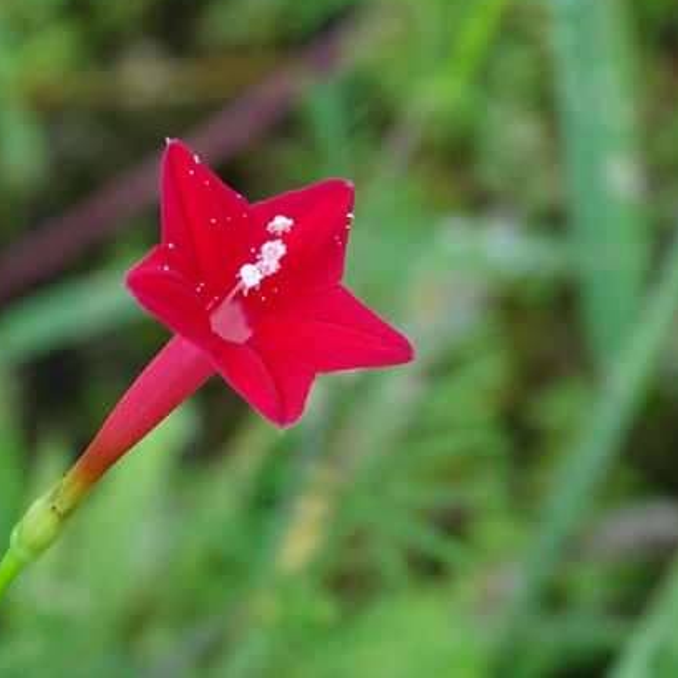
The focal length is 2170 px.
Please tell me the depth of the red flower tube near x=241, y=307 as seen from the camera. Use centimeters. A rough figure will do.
17 centimeters
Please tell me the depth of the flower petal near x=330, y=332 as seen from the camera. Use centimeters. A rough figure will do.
17 centimeters
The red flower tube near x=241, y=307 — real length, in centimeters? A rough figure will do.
3 centimeters
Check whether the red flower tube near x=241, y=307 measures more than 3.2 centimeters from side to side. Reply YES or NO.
NO
